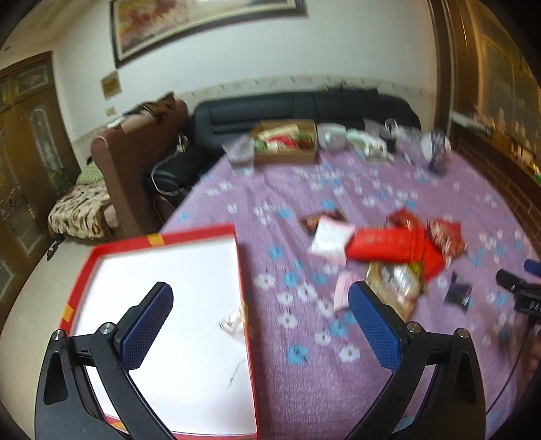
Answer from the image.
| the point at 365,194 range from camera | 14.7 in |
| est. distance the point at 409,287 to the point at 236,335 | 7.6 in |
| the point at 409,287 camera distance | 6.9 in |
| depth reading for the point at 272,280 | 10.0 in |
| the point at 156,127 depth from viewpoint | 48.0 in |
